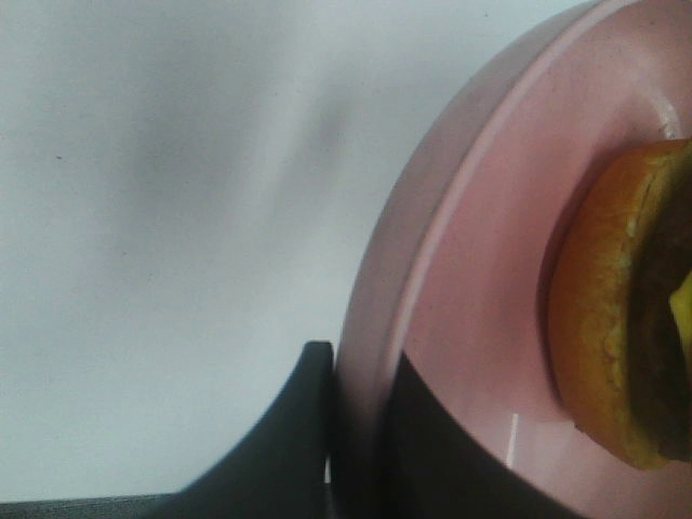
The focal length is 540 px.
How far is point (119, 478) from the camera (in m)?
0.22
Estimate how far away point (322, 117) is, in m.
0.25
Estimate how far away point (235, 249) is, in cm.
23.4
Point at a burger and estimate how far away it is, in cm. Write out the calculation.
Position in the image: (621, 314)
Edge pixels: (619, 158), (619, 457)
Apparent size = 457 - 158 = 299 px
True size ≈ 8.2 cm
Depth = focal length × true size / apparent size = 540 × 8.2 / 299 = 14.8 cm
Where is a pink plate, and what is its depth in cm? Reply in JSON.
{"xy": [476, 271], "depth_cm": 13.9}
